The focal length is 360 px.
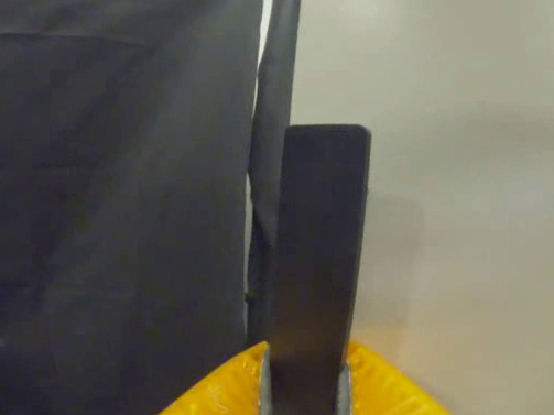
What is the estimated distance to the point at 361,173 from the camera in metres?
0.101

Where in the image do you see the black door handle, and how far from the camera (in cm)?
(316, 269), 10.9 cm

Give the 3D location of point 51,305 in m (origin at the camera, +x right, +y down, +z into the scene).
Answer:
(-0.382, 0.183, 0.487)

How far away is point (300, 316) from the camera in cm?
11.3

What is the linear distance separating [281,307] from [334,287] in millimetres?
22

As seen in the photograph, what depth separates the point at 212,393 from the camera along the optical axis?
0.318ft

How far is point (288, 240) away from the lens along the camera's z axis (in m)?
0.115

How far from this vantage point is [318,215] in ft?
0.357

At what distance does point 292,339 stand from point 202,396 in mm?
38

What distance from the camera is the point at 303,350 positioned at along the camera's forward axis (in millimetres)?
112

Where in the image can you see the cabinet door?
(529, 247)

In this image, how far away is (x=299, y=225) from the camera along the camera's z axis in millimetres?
113

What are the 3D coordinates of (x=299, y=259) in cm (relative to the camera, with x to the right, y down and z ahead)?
(0.7, 1.9, 11.3)

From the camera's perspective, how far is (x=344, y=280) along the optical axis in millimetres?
104
